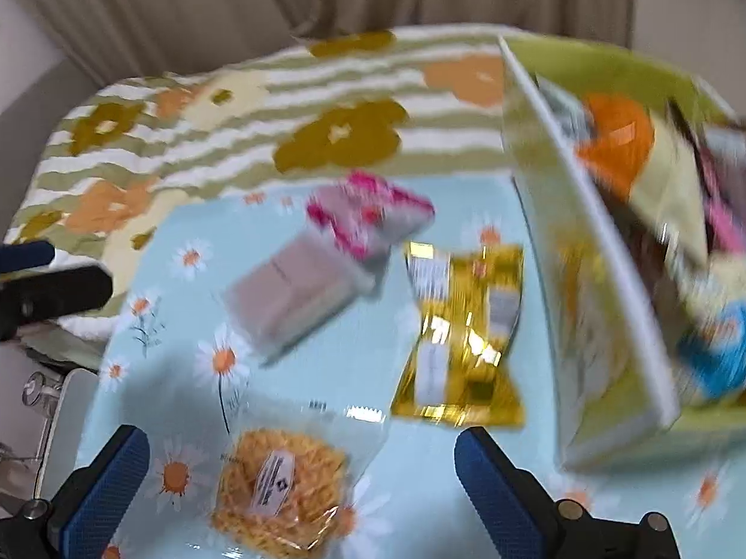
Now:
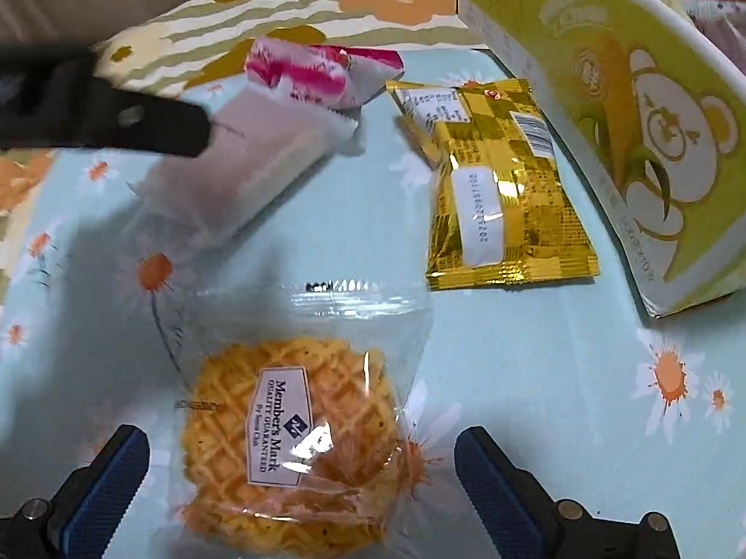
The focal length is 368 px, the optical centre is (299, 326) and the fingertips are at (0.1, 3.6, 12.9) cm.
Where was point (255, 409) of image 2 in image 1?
[263, 470]
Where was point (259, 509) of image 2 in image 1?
[251, 524]
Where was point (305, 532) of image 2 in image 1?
[273, 542]
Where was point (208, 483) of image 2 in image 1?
[229, 503]
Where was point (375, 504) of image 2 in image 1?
[313, 537]
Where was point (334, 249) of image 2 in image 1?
[337, 377]
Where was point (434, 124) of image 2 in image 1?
[421, 299]
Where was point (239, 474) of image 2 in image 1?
[246, 503]
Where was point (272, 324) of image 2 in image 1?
[288, 419]
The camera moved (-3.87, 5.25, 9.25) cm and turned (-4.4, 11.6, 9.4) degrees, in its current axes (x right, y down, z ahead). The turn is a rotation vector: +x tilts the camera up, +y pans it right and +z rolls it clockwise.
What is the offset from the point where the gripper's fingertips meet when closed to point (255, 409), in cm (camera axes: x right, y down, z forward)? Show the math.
Match in image 1: (263, 470)
Lens distortion: small
With the camera's turn undone = (263, 470) rotated by (4.4, -11.6, -9.4) degrees = (210, 453)
Disparity in x = 210 - 255 = -45 px
Pixels from centre = 210 - 299 = -89 px
Depth = (focal length · move right - pixels from centre · move ahead) / disparity = (368 · (-3.87) - (-89) · 9.25) / (-45) = (-1424.16 - (-823.25)) / (-45) = -600.91 / (-45) = 13.4 cm
Right of the camera = (x - centre x) · depth / focal length = (255 - 299) · 13.4 / 368 = -1.6 cm
Down from the camera = (y - centre y) · depth / focal length = (409 - 326) · 13.4 / 368 = 3.0 cm
From the fingertips = (right, down, depth) - fingertips = (-1.6, 3.0, 13.4) - (0.1, 3.6, 12.9) = (-1.7, -0.6, 0.5) cm
Would closing now pinch that exact spot? maybe
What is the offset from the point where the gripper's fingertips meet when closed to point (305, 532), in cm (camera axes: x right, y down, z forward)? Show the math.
Match in image 1: (273, 542)
Lens distortion: noticeable, but triangulation still works here
With the camera's turn undone = (273, 542) rotated by (4.4, -11.6, -9.4) degrees = (232, 518)
Disparity in x = 232 - 305 = -73 px
Pixels from centre = 232 - 299 = -67 px
Depth = (focal length · move right - pixels from centre · move ahead) / disparity = (368 · (-3.87) - (-67) · 9.25) / (-73) = (-1424.16 - (-619.75)) / (-73) = -804.41 / (-73) = 11.0 cm
Right of the camera ≈ 0.2 cm
Down from the camera ≈ 7.0 cm
From the fingertips = (right, down, depth) - fingertips = (0.2, 7.0, 11.0) - (0.1, 3.6, 12.9) = (0.1, 3.4, -1.9) cm
Would closing now pinch that exact spot? no
